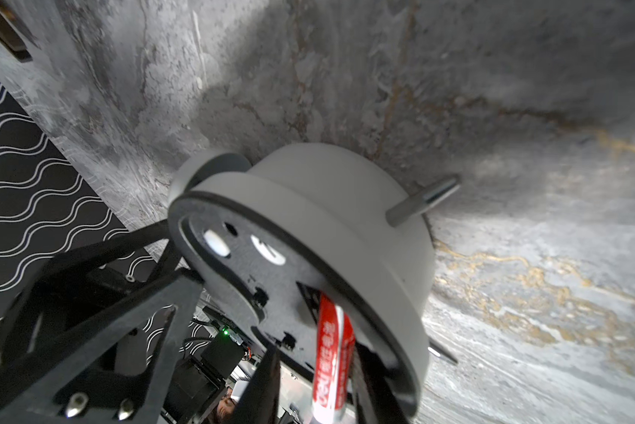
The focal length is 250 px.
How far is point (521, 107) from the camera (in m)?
0.065
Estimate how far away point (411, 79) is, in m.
0.075
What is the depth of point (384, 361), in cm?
6.9
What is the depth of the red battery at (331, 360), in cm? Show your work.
True size: about 1.2 cm
Edges: (316, 359), (351, 362)
Apparent size = sqrt((351 - 316)^2 + (362 - 359)^2) = 35 px
Distance = focal length * true size / apparent size = 250 * 1.2 / 35 = 8.6 cm
